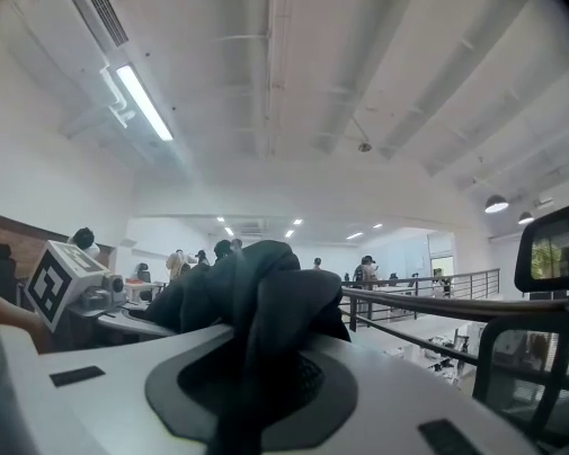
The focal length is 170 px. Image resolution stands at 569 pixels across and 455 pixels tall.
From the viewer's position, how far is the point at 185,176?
10.086 feet

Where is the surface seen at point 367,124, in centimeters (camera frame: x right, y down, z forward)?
(160.4, -193.7, 287.9)

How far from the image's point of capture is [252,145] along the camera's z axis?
312.6 cm

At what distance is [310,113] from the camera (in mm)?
2613

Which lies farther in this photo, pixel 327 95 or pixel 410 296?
pixel 327 95

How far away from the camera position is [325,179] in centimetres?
357.8

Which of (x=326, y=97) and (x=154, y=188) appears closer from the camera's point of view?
(x=326, y=97)

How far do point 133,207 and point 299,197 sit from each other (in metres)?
3.485

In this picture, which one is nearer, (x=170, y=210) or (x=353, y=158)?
(x=170, y=210)

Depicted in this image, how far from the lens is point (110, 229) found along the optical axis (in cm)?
225.4

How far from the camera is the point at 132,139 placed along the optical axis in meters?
2.167

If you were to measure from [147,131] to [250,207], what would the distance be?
234.3 cm

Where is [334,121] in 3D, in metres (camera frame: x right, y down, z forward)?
(0.916, -1.890, 2.791)

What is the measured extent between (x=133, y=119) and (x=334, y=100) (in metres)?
3.208

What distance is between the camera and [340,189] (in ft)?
11.826

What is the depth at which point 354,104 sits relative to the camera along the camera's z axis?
2335 mm

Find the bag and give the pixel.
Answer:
(260, 293)

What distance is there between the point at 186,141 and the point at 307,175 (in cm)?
246.0
